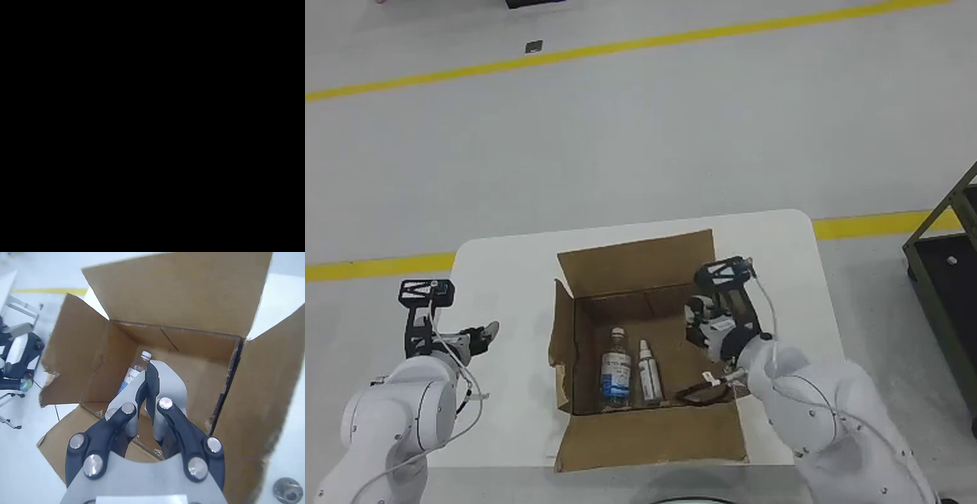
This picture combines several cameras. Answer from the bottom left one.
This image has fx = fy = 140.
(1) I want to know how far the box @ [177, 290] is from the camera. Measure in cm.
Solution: 20.1 cm
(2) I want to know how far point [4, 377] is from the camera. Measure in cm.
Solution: 160.2 cm
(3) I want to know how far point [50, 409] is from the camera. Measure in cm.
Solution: 161.9 cm
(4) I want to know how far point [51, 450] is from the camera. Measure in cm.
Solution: 26.3 cm
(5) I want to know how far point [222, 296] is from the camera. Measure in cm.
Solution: 17.8 cm
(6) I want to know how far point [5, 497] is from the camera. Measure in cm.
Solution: 176.3 cm
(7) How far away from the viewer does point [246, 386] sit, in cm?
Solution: 16.8 cm
